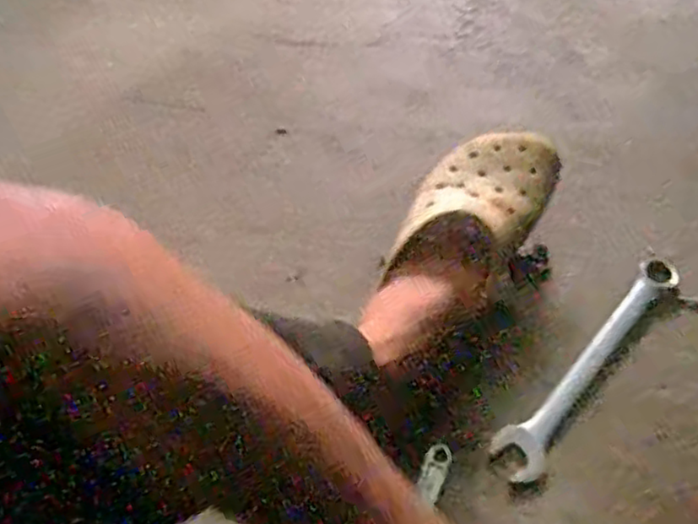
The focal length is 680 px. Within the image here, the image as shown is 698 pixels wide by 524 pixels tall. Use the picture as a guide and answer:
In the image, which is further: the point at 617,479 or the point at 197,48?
the point at 197,48

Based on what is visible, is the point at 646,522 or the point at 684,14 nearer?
the point at 646,522

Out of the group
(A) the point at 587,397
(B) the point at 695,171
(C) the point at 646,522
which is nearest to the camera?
(C) the point at 646,522

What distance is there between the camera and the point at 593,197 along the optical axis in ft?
2.54

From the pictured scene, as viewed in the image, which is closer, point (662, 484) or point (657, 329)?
point (662, 484)

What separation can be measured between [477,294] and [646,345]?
0.531 ft

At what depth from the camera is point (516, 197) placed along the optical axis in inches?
22.39

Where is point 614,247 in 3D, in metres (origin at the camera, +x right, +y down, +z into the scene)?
(0.292, -0.016, 0.746)

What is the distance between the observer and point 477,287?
0.56 m

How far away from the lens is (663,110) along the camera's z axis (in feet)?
2.47

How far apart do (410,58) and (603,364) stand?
18.46 inches

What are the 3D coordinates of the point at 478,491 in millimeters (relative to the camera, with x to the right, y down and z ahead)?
(102, 180, 529)

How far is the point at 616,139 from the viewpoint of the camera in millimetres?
778

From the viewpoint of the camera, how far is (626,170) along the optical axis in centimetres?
76.0

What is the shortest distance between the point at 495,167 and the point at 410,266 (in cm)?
12.0

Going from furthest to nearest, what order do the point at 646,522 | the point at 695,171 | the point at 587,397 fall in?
1. the point at 695,171
2. the point at 587,397
3. the point at 646,522

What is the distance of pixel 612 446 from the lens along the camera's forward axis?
53.6cm

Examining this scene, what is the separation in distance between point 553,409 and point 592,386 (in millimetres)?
42

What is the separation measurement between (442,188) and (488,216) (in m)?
0.06

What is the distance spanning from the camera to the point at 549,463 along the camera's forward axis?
536 millimetres

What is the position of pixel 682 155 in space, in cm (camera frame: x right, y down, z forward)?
(36.3, -11.6, 73.7)

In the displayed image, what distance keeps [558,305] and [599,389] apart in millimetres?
90

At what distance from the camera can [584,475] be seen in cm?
52.6
